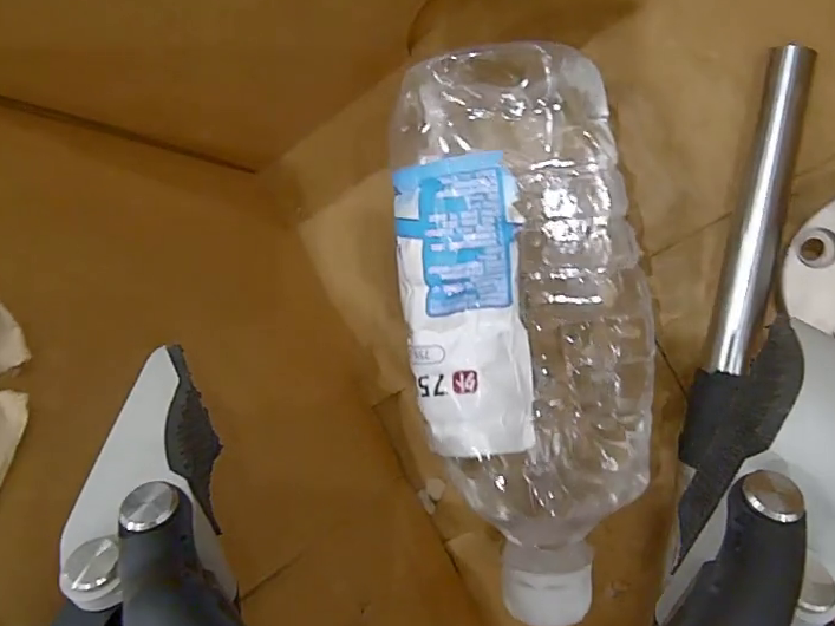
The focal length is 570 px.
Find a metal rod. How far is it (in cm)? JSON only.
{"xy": [757, 219], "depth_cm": 18.0}
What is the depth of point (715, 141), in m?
0.195
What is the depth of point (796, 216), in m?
0.187
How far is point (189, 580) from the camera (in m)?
0.078
